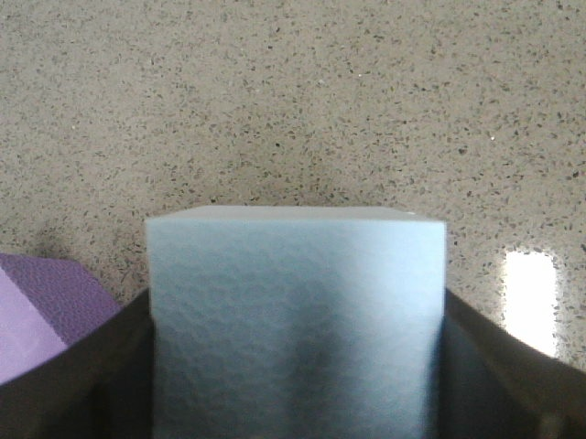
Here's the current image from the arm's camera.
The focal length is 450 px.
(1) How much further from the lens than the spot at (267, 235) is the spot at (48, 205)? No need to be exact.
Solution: 17 cm
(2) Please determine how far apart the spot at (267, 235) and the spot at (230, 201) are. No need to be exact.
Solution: 15 cm
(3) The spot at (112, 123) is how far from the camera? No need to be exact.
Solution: 27 cm
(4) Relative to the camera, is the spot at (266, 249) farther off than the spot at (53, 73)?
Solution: no
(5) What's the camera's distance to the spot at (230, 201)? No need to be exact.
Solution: 24 cm
